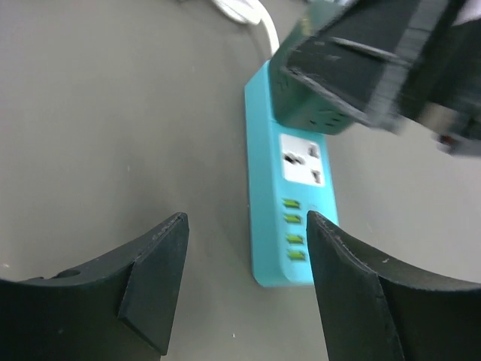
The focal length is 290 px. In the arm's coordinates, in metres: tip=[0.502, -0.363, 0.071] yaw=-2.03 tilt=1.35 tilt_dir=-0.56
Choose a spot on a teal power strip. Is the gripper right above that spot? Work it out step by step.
Teal power strip: pixel (289, 183)
Going straight down, the gripper lands at: (217, 238)
Offset right in the picture ~ 0.037 m
Offset up in the picture ~ 0.033 m
Picture right, in the arm's axes = (cos(yaw), sin(yaw)) = (cos(-2.03), sin(-2.03)) = (-0.443, -0.896)
Picture up, in the arm's axes = (-sin(yaw), cos(yaw)) = (0.896, -0.443)
Move = offset right * picture right + offset up * picture up = 0.037 * (-0.443, -0.896) + 0.033 * (0.896, -0.443) = (0.013, -0.048) m
Goal = tip + move = (0.502, -0.363) + (0.013, -0.048) = (0.515, -0.411) m
Distance to move = sqrt(0.013**2 + (-0.048)**2) = 0.050 m
Lined up (within 0.02 m)? 0.050 >= 0.02, so no
